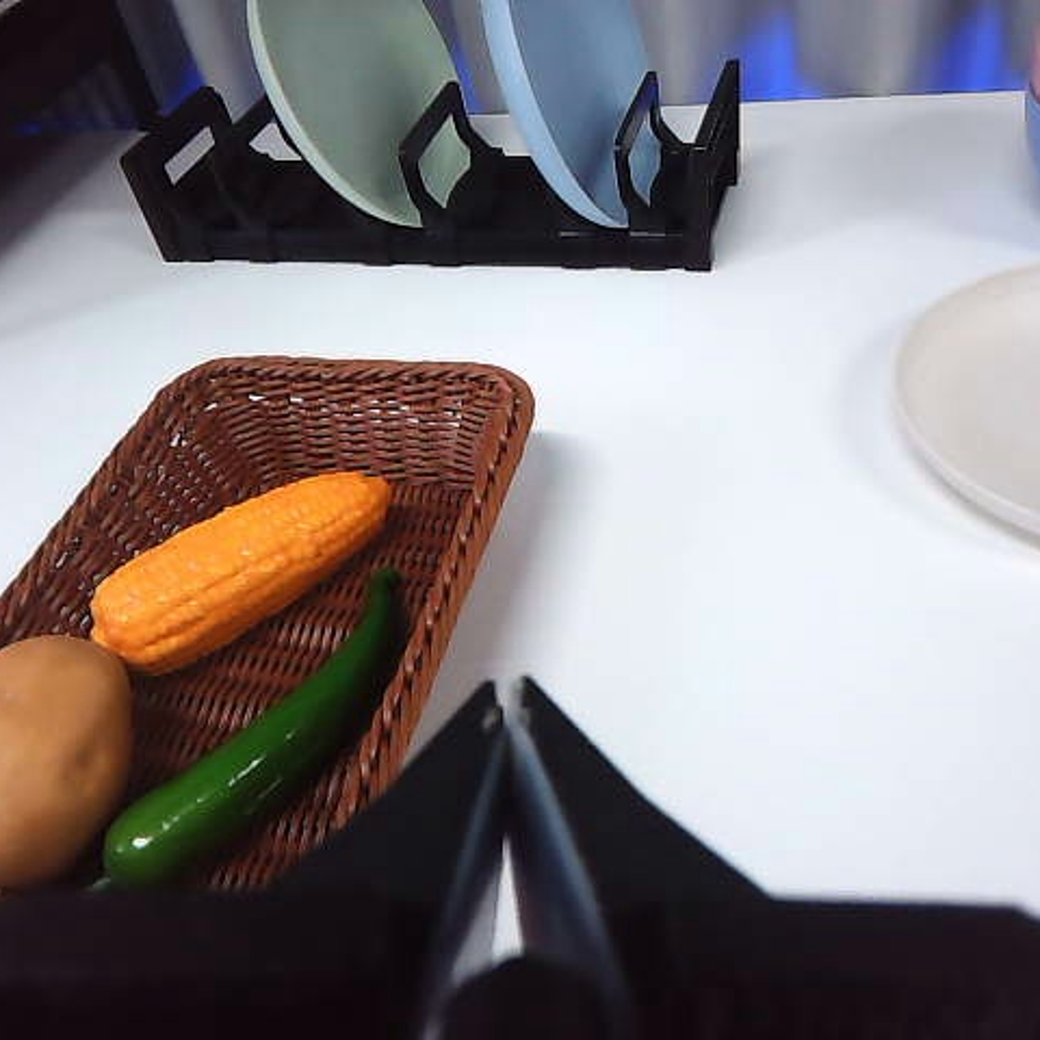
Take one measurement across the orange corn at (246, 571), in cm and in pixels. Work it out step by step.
Physical size ~ 5.0 cm
Opposite edges: (215, 514), (272, 616)
Size in the image = sqrt((272 - 215)**2 + (616 - 514)**2) = 117 px
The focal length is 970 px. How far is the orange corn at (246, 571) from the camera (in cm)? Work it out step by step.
Distance = focal length * physical size / size in the image = 970 * 5.0 / 117 = 41.5 cm
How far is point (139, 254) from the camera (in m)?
0.726
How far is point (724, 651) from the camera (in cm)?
40.2
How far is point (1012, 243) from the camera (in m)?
0.563
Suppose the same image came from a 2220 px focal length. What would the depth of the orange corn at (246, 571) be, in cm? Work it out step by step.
Distance = focal length * physical size / size in the image = 2220 * 5.0 / 117 = 94.9 cm
